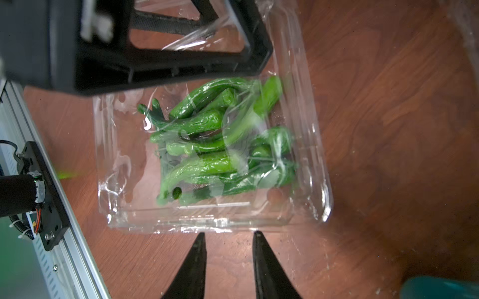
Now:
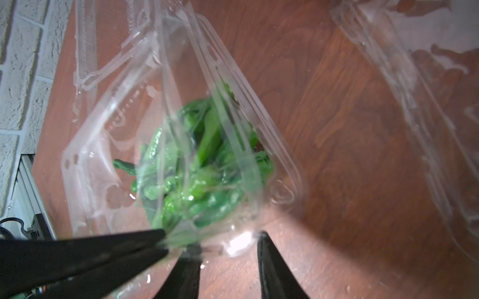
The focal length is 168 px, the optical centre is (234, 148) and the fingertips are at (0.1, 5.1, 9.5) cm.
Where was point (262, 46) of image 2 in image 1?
[347, 10]
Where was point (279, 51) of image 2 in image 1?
[366, 20]
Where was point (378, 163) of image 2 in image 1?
[442, 149]
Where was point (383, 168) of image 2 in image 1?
[445, 154]
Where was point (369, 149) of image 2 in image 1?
[437, 135]
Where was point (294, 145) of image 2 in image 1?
[359, 119]
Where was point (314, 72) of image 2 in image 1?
[400, 50]
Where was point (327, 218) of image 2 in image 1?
[377, 190]
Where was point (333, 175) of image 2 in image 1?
[393, 152]
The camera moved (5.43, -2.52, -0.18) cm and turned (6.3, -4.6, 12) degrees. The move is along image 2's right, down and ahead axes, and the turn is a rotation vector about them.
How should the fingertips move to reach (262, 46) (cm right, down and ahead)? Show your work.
Match in image 1: (347, 10)
Lens distortion: small
With the camera's turn undone = (347, 10) rotated by (-6.3, 4.6, -12) degrees = (328, 12)
Parallax in x = 328 - 262 = 66 px
Pixels from centre = 328 - 234 = 94 px
Depth = (focal length * move right - pixels from centre * move ahead) / parallax = (168 * 5.43 - 94 * (-0.18)) / 66 = (912.24 - (-16.92)) / 66 = 929.16 / 66 = 14.1 cm
Right of the camera ~ 2.4 cm
Down from the camera ~ -8.0 cm
From the fingertips = (right, down, depth) - fingertips = (2.4, -8.0, 14.1) - (0.1, 5.1, 9.5) = (2.3, -13.1, 4.6) cm
Between the fingers? no
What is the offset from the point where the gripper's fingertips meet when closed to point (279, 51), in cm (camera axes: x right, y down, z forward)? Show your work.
Match in image 1: (366, 20)
Lens distortion: small
With the camera's turn undone = (366, 20) rotated by (-6.3, 4.6, -12) degrees = (349, 16)
Parallax in x = 349 - 279 = 70 px
Pixels from centre = 349 - 234 = 115 px
Depth = (focal length * move right - pixels from centre * move ahead) / parallax = (168 * 5.43 - 115 * (-0.18)) / 70 = (912.24 - (-20.7)) / 70 = 932.94 / 70 = 13.3 cm
Right of the camera ~ 3.6 cm
Down from the camera ~ -7.1 cm
From the fingertips = (right, down, depth) - fingertips = (3.6, -7.1, 13.3) - (0.1, 5.1, 9.5) = (3.5, -12.2, 3.8) cm
Between the fingers? no
